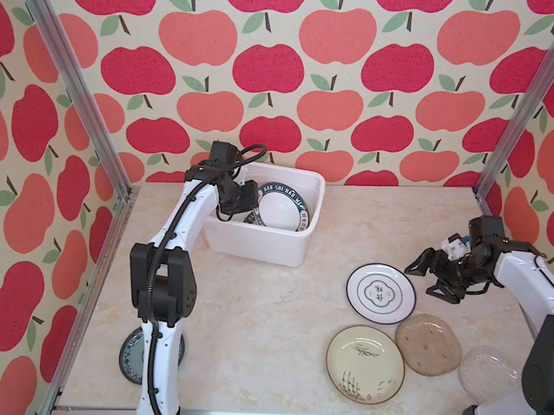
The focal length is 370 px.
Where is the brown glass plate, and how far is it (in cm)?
(426, 343), 90.8 cm
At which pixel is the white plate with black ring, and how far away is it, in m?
(382, 293), 0.985 m
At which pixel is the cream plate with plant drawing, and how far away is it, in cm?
(364, 364), 85.9 cm
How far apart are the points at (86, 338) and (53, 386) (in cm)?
12.6
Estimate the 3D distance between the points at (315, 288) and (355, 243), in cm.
19.9
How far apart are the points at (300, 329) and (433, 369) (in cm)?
32.2
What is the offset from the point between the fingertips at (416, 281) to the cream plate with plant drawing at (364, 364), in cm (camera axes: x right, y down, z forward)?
-12.9, 18.5, -3.1
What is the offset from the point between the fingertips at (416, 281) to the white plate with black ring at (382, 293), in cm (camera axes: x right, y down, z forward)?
-5.5, 4.7, 9.5
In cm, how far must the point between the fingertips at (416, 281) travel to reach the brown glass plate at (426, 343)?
15.8
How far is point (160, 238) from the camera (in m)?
0.616
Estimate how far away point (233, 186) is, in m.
0.847
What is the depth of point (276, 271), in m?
1.033
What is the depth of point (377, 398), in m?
0.808
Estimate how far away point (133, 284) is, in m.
0.604
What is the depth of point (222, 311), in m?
0.959
